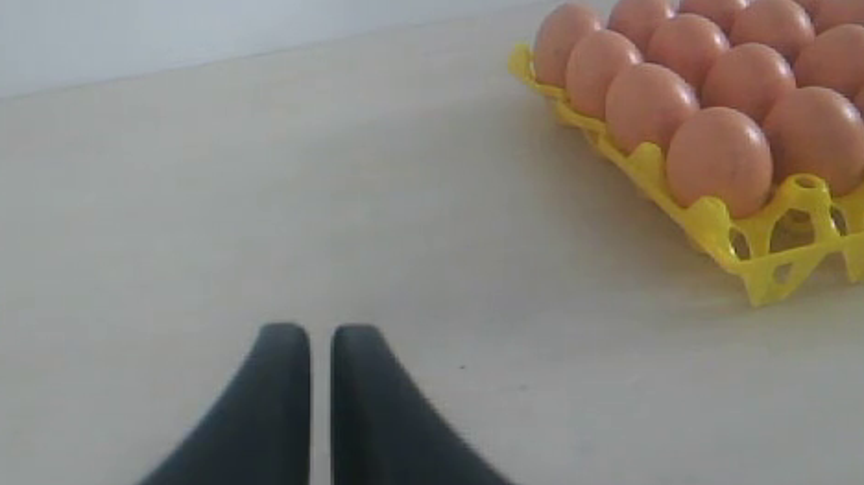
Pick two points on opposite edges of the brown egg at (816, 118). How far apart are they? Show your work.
Physical size ≈ 3.6 cm
Edges: (816, 87), (816, 174)
Size in pixels = 174 − 87 = 87 px
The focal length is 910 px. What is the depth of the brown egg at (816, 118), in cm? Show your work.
Distance = focal length × physical size / size in pixels = 910 × 3.6 / 87 = 37.7 cm
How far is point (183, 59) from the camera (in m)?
0.696
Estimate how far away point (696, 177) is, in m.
0.387
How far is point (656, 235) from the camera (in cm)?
43.4
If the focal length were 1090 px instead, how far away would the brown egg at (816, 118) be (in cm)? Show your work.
Distance = focal length × physical size / size in pixels = 1090 × 3.6 / 87 = 45.1 cm
